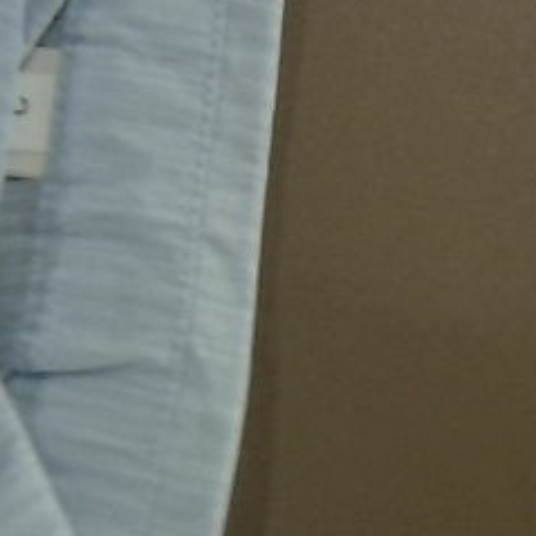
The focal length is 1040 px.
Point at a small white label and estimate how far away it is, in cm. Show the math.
Location: (30, 115)
Edge pixels: (26, 180), (43, 47)
Size in pixels = sqrt((43 - 26)**2 + (180 - 47)**2) = 134 px
True size ~ 2.6 cm
Distance = focal length * true size / size in pixels = 1040 * 2.6 / 134 = 20.2 cm
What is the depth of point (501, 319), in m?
0.20
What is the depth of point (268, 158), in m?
0.20
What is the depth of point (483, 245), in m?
0.20
